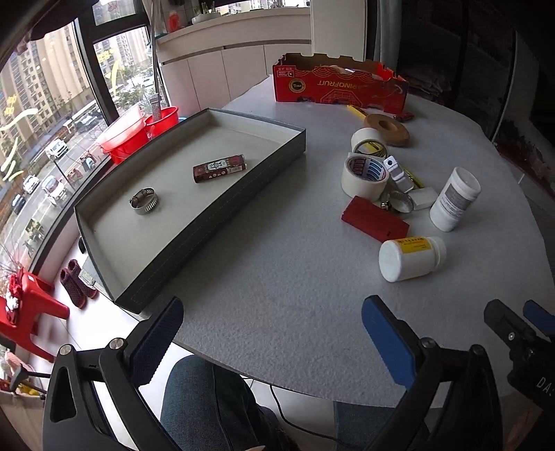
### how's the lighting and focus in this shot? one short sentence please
it's bright with daylight from the window, and the tabletop is mostly in clear focus.

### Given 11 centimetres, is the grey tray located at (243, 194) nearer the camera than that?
no

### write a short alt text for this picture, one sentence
black gripper fingers reach over a grey table holding a bin and scattered small items, with a city street visible through the window.

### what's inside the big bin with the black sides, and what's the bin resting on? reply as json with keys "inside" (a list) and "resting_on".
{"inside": ["round metal clamp", "small dark red and black bar-shaped item"], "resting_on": "grey table"}

